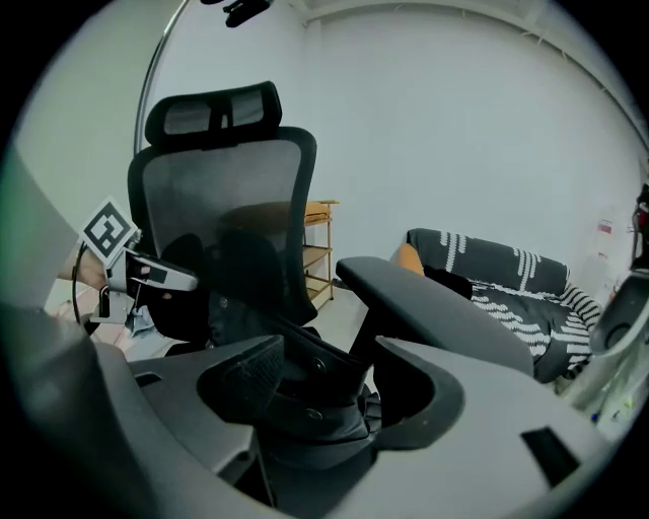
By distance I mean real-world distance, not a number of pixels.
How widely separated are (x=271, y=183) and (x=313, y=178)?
0.983 metres

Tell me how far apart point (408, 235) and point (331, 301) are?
2.743 feet

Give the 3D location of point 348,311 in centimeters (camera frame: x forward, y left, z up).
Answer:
(122.2, -18.5, -41.8)

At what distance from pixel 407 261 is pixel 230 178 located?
81.7cm

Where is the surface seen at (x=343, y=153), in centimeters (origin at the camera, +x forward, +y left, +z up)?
(102.8, -13.2, 81.8)

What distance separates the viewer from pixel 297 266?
0.377 metres

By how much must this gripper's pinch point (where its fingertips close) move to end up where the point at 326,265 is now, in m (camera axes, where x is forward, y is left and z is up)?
(1.283, -0.009, 0.015)

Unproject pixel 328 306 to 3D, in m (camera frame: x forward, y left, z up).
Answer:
(1.282, -0.019, -0.391)

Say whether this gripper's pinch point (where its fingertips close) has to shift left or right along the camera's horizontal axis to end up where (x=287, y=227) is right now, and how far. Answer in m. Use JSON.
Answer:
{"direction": "left", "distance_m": 0.087}

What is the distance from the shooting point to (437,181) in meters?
0.845

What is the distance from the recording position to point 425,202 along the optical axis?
92.8 cm

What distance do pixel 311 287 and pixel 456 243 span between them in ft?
3.784

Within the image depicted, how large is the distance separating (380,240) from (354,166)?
603 millimetres

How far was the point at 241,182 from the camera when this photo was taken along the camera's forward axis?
1.057 feet

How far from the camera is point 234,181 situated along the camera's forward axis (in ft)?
1.037

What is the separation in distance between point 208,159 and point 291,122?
103.4 cm

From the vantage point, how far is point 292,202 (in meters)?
0.361

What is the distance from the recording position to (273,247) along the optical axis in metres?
0.363

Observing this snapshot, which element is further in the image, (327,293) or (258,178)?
(327,293)

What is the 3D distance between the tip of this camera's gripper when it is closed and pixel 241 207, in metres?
0.348

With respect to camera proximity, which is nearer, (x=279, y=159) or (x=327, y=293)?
(x=279, y=159)

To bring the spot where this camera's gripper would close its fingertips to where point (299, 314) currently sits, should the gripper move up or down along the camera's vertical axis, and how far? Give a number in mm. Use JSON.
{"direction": "down", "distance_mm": 107}

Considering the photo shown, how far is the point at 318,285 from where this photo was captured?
1306 mm

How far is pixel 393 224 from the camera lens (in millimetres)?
1081

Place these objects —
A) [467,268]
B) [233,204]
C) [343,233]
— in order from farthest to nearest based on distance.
[343,233] → [467,268] → [233,204]

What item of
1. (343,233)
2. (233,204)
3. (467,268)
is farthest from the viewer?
(343,233)

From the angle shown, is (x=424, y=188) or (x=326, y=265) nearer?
(x=424, y=188)
